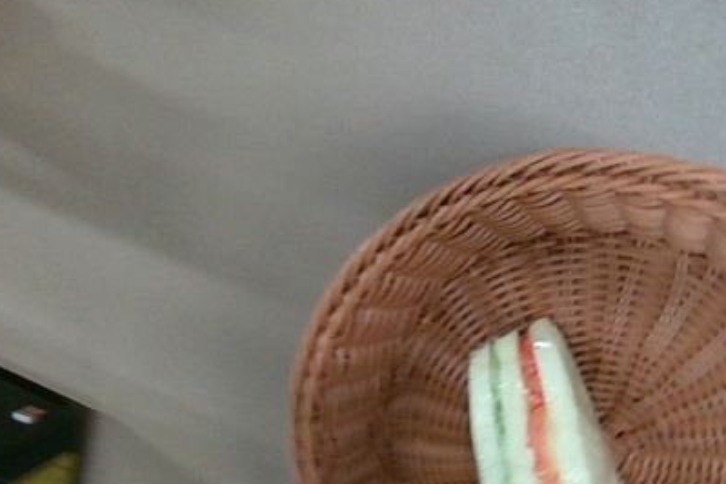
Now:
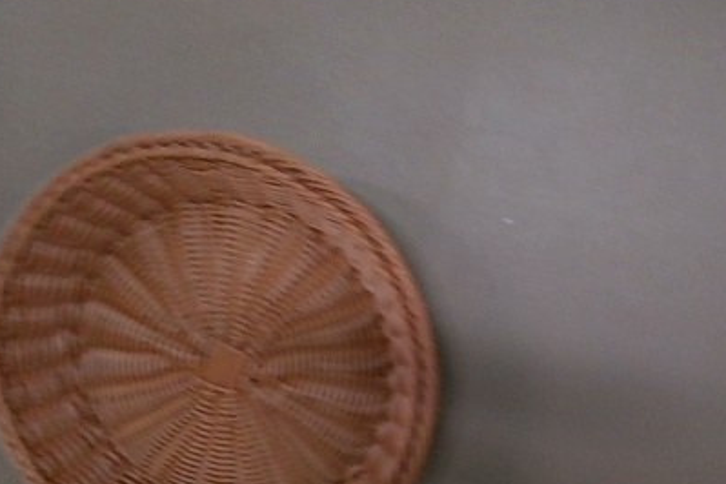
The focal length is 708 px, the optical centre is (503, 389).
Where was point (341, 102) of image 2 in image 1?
out of view
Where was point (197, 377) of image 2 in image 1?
hidden
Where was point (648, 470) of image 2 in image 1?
out of view
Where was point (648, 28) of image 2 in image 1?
out of view
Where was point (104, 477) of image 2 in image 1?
out of view
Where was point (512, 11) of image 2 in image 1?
out of view
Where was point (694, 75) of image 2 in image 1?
out of view
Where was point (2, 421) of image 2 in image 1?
out of view
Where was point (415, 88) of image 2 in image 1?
out of view
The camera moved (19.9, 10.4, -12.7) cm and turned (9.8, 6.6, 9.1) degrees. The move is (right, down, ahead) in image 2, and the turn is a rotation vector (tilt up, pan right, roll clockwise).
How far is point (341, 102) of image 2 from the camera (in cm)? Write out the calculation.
Match in image 1: out of view, so can't triangulate
Depth by eye ≈ 45.6 cm
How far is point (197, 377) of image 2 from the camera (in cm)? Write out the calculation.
Match in image 1: hidden, so can't triangulate
Depth by eye ≈ 48.3 cm
